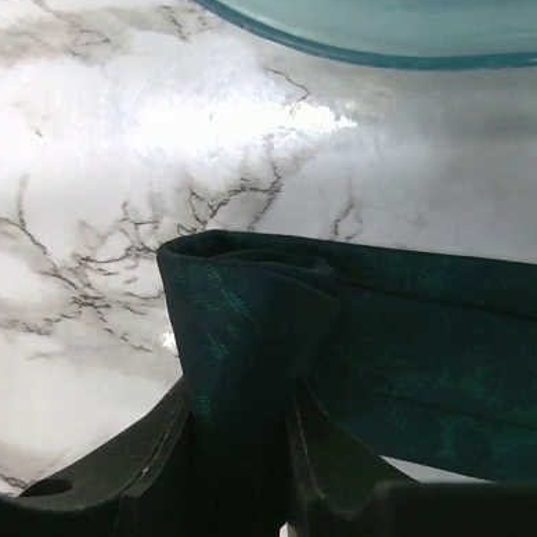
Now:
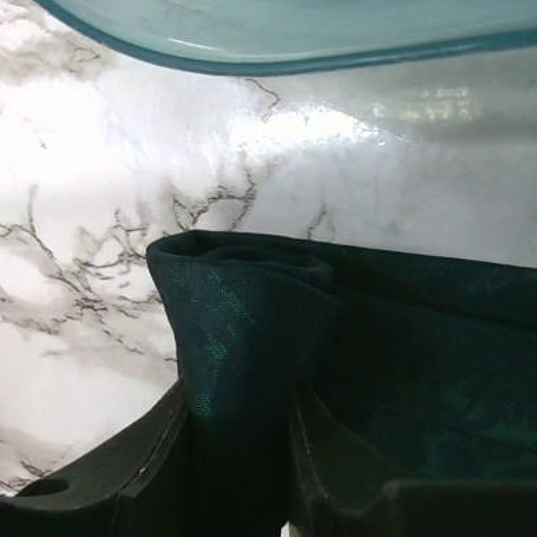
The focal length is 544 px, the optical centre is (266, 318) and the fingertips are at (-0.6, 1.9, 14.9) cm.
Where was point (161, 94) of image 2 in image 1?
[179, 84]
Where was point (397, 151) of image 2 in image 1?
[427, 147]
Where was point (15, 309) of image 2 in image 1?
out of view
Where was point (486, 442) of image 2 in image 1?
[500, 424]
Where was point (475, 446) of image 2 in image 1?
[489, 428]
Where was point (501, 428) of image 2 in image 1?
[516, 411]
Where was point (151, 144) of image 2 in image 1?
[167, 134]
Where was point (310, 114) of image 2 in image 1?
[340, 109]
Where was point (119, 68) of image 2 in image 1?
[133, 54]
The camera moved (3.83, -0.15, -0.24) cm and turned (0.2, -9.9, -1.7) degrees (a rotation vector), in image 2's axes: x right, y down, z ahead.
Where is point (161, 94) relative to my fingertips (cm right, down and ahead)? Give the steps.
Match in image 1: (179, 84)
Lens distortion: small
Without the rotation = (179, 84) rotated by (-0.2, 9.9, 1.7) degrees = (281, 88)
Disparity in x = 281 − 161 = 120 px
Pixels from centre = 281 − 266 = 15 px
Depth = (focal length × move right − pixels from centre × move ahead) ÷ disparity = (544 × 3.83 − 15 × (-0.24)) ÷ 120 = (2083.52 − (-3.6)) ÷ 120 = 2087.12 ÷ 120 = 17.4 cm
Right of the camera = (x − centre x) × depth ÷ focal length = (161 − 266) × 17.4 ÷ 544 = -3.4 cm
Down from the camera = (y − centre y) × depth ÷ focal length = (94 − 318) × 17.4 ÷ 544 = -7.2 cm
Offset = (right, down, depth) − fingertips = (-3.4, -7.2, 17.4) − (-0.6, 1.9, 14.9) = (-2.8, -9.1, 2.5) cm
Between the fingers? no
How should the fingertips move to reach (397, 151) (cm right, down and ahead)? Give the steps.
Match in image 1: (427, 147)
Lens distortion: small
Without the rotation = (427, 147) rotated by (-0.2, 9.9, 1.7) degrees = (541, 144)
Disparity in x = 541 − 397 = 144 px
Pixels from centre = 541 − 266 = 275 px
Depth = (focal length × move right − pixels from centre × move ahead) ÷ disparity = (544 × 3.83 − 275 × (-0.24)) ÷ 144 = (2083.52 − (-66)) ÷ 144 = 2149.52 ÷ 144 = 14.9 cm
Right of the camera = (x − centre x) × depth ÷ focal length = (397 − 266) × 14.9 ÷ 544 = 3.6 cm
Down from the camera = (y − centre y) × depth ÷ focal length = (151 − 318) × 14.9 ÷ 544 = -4.6 cm
Offset = (right, down, depth) − fingertips = (3.6, -4.6, 14.9) − (-0.6, 1.9, 14.9) = (4.2, -6.5, 0.0) cm
Between the fingers? no
